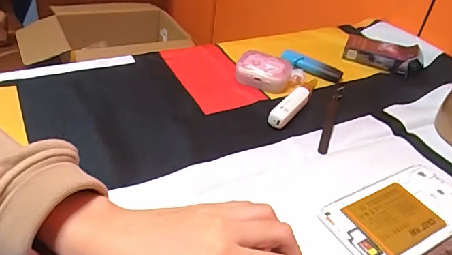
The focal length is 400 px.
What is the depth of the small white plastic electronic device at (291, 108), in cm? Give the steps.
Edge pixels: (307, 88), (270, 126)
Physical size across the view ~ 5.7 cm
Size in pixels = sqrt((307 - 270)**2 + (126 - 88)**2) = 53 px
Distance = focal length * physical size / size in pixels = 400 * 5.7 / 53 = 43.0 cm
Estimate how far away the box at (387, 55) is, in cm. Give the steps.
Edge pixels: (343, 50), (423, 63)
Physical size across the view ~ 11.5 cm
Size in pixels = sqrt((423 - 343)**2 + (63 - 50)**2) = 81 px
Distance = focal length * physical size / size in pixels = 400 * 11.5 / 81 = 56.8 cm
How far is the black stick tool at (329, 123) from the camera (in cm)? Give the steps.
Edge pixels: (339, 83), (320, 154)
Physical size across the view ~ 8.3 cm
Size in pixels = sqrt((339 - 320)**2 + (154 - 83)**2) = 73 px
Distance = focal length * physical size / size in pixels = 400 * 8.3 / 73 = 45.5 cm
